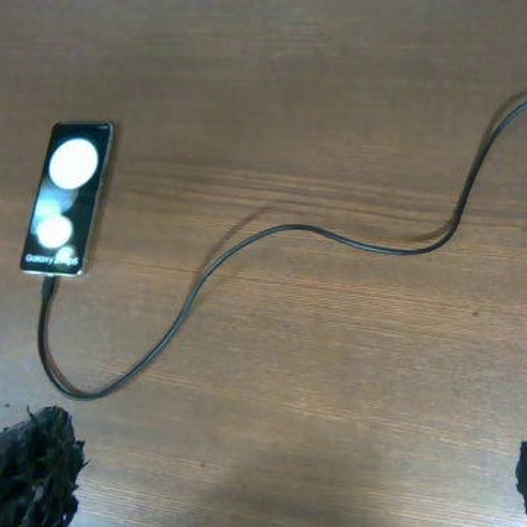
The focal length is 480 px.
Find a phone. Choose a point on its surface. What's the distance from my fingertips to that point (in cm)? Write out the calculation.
Where the fingertips would meet: pixel (303, 436), depth: about 9.5 cm
Phone: pixel (66, 205), depth: about 48.1 cm
Ahead = object depth - fingertip depth = 48.1 - 9.5 = 38.6 cm
Right of the fingertips: about -24.2 cm
Down from the fingertips: about -9.2 cm
Total distance = sqrt(ahead^2 + right^2 + down^2) = sqrt(38.6^2 + (-24.2)^2 + (-9.2)^2) = 46.5 cm
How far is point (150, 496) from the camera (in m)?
0.401
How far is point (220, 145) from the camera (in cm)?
47.4
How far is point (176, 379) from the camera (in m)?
0.422
